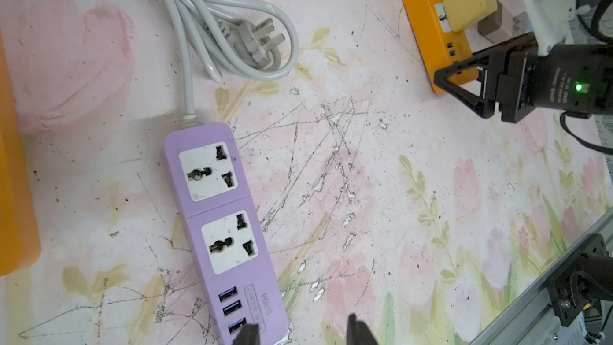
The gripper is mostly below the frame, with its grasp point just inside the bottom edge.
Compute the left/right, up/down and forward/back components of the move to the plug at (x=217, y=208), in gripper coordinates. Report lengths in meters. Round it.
left 0.06 m / down 0.03 m / forward 0.12 m
